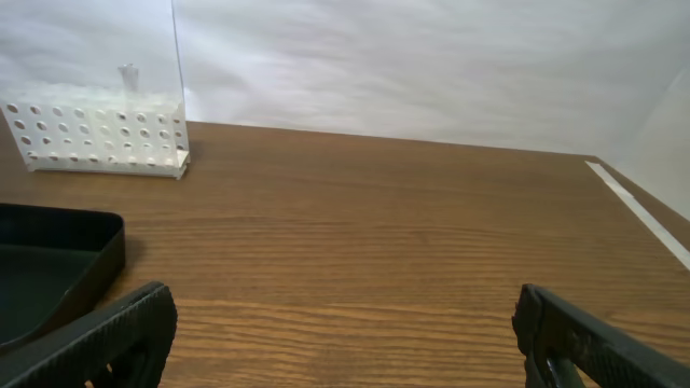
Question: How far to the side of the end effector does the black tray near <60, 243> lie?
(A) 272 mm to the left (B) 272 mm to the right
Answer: A

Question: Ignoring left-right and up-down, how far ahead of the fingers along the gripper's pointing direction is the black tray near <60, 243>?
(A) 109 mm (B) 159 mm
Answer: B

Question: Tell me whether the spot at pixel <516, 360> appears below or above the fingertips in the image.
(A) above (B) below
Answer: B

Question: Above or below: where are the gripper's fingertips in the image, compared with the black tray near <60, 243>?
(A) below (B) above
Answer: A

